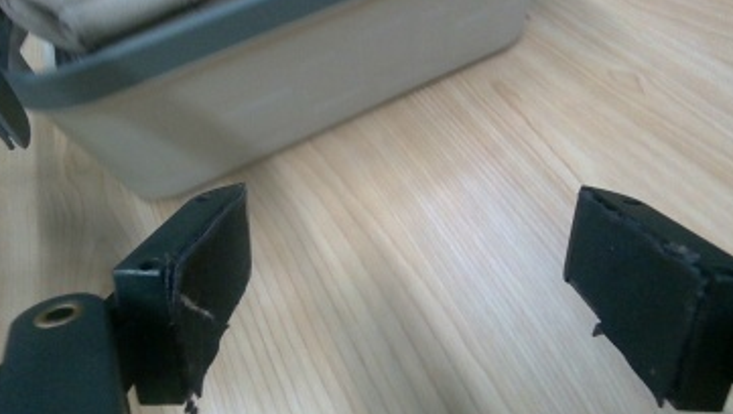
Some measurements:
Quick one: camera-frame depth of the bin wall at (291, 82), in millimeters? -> 198 millimeters
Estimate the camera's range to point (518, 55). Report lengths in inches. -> 10.0 inches
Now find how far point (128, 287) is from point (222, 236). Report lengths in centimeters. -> 1.7 centimeters
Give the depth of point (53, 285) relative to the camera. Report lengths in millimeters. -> 207 millimeters
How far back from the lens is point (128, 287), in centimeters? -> 5.2 centimeters
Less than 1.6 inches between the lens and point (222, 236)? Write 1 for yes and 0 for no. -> 0
